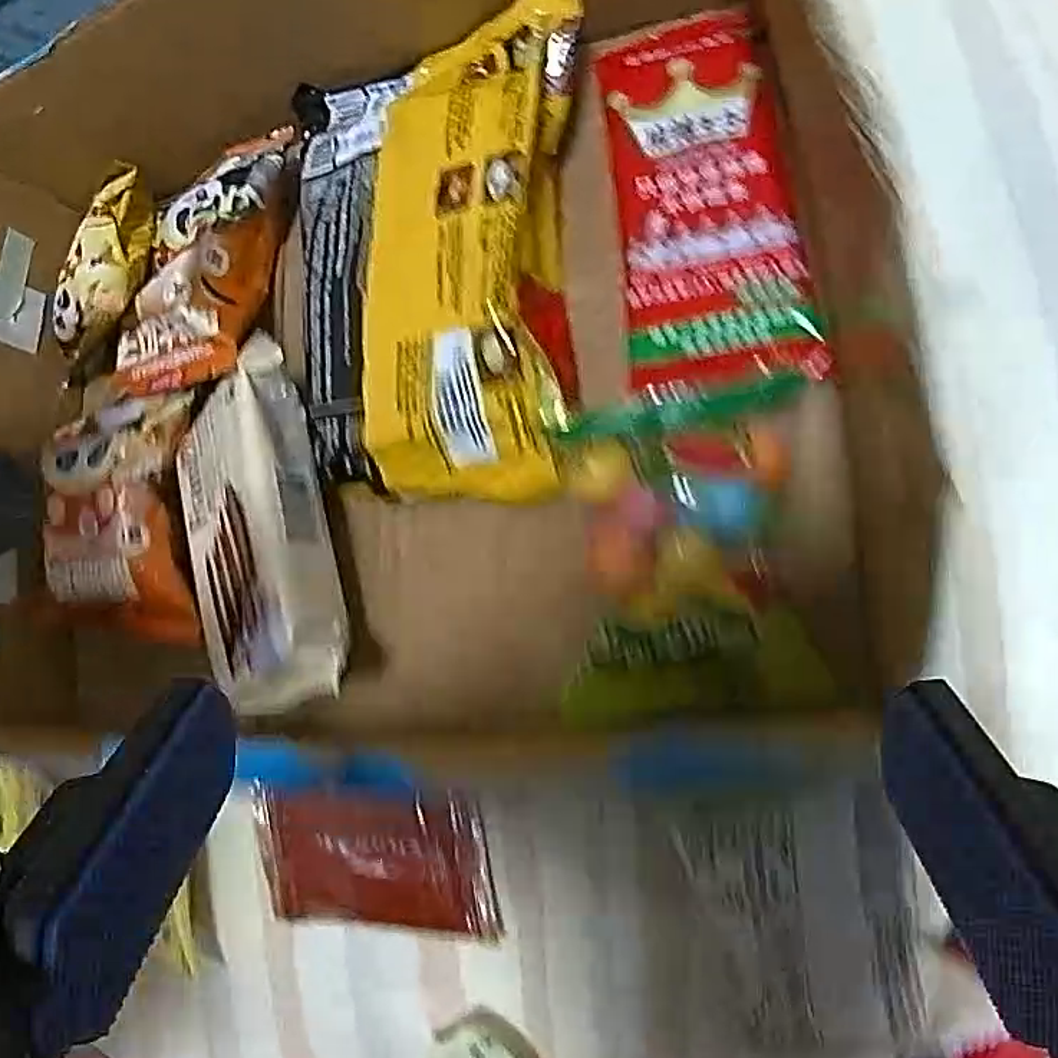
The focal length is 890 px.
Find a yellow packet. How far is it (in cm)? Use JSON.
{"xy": [461, 392], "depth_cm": 27.3}
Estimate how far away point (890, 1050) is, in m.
0.205
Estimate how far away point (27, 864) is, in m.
0.068
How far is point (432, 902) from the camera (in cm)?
27.6
